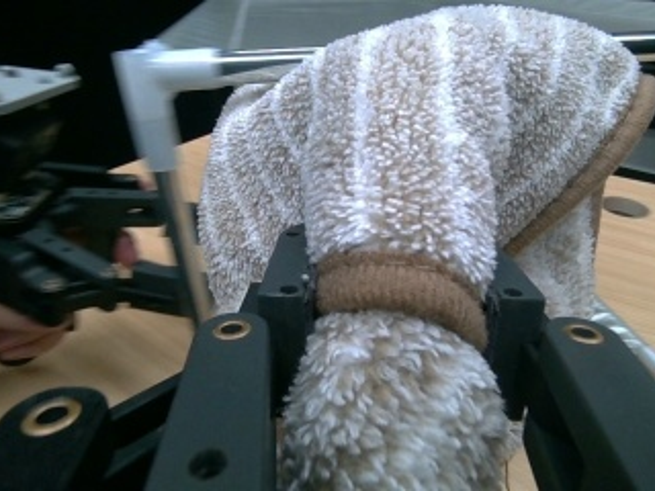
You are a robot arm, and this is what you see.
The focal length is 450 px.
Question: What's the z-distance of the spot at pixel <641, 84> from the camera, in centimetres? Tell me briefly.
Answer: Relative to the camera, the spot at pixel <641, 84> sits at a depth of 11.4 centimetres.

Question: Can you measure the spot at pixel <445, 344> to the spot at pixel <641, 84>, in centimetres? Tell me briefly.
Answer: Between the spot at pixel <445, 344> and the spot at pixel <641, 84>, the distance is 9.7 centimetres.

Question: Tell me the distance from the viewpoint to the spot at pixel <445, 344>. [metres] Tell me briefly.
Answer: The depth of the spot at pixel <445, 344> is 0.071 metres.

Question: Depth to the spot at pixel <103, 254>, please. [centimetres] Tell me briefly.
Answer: Seen from the camera, the spot at pixel <103, 254> lies at a depth of 25.3 centimetres.

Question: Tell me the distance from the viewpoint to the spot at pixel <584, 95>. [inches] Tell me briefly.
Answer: Relative to the camera, the spot at pixel <584, 95> sits at a depth of 3.7 inches.

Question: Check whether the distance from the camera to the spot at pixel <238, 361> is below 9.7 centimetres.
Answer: yes

